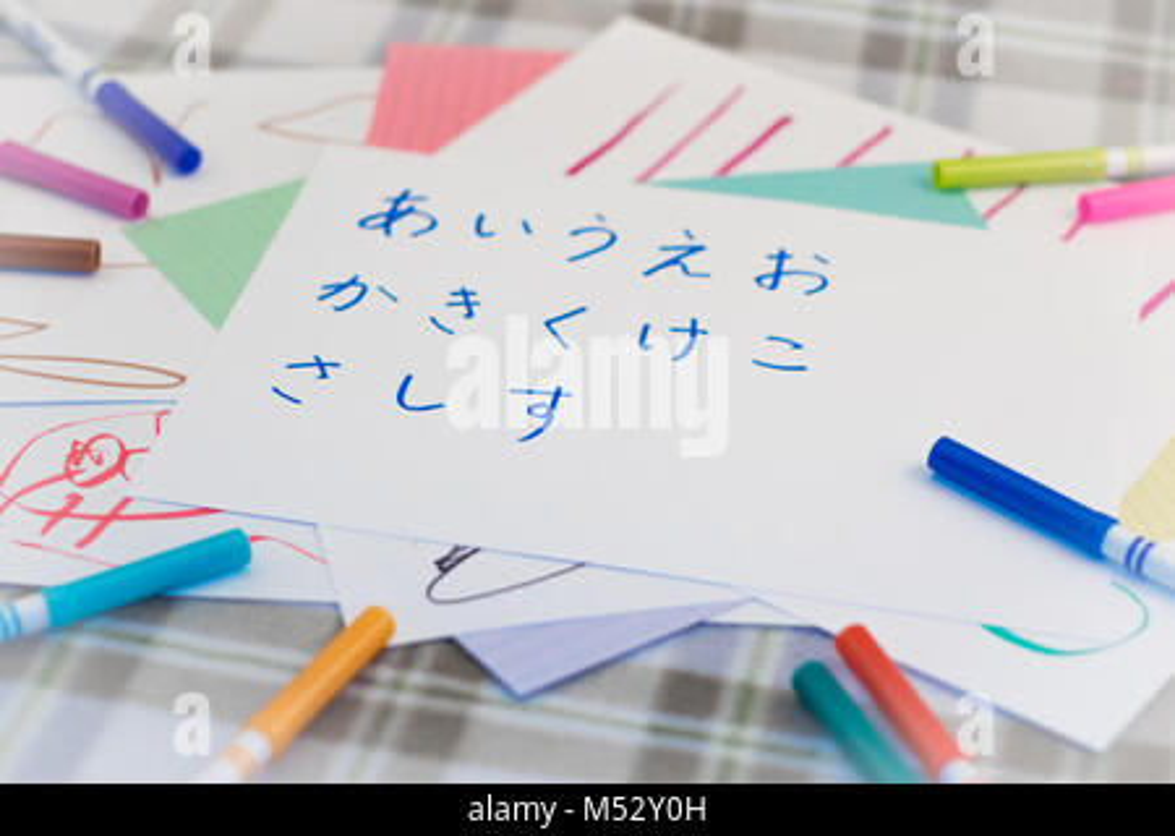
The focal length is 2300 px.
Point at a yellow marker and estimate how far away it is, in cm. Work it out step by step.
Pixel: (301, 698)
Edge pixels: (199, 782), (390, 615)
Span in the image = sqrt((390 - 199)^2 + (782 - 615)^2) = 254 px
Actual span: about 6.3 cm
Depth = focal length * actual span / span in the image = 2300 * 6.3 / 254 = 57.0 cm
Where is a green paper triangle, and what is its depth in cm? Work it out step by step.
Pixel: (855, 192)
Edge pixels: (656, 181), (970, 202)
Span in the image = sqrt((970 - 656)^2 + (202 - 181)^2) = 315 px
Actual span: about 10.2 cm
Depth = focal length * actual span / span in the image = 2300 * 10.2 / 315 = 74.5 cm
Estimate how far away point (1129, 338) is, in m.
0.682
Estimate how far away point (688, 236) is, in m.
0.720
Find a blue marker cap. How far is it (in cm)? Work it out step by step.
Pixel: (147, 578)
Edge pixels: (48, 607), (251, 547)
Span in the image = sqrt((251 - 48)^2 + (607 - 547)^2) = 212 px
Actual span: about 5.5 cm
Depth = focal length * actual span / span in the image = 2300 * 5.5 / 212 = 59.7 cm
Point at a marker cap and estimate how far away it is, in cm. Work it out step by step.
Pixel: (1019, 495)
Edge pixels: (930, 450), (1103, 536)
Span in the image = sqrt((1103 - 930)^2 + (536 - 450)^2) = 193 px
Actual span: about 5.2 cm
Depth = focal length * actual span / span in the image = 2300 * 5.2 / 193 = 62.0 cm
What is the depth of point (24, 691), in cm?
58.0
